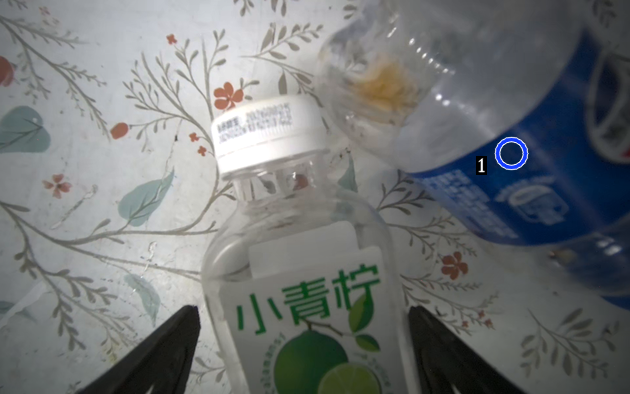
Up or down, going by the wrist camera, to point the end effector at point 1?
up
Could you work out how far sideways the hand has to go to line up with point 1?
right by 5.2 centimetres
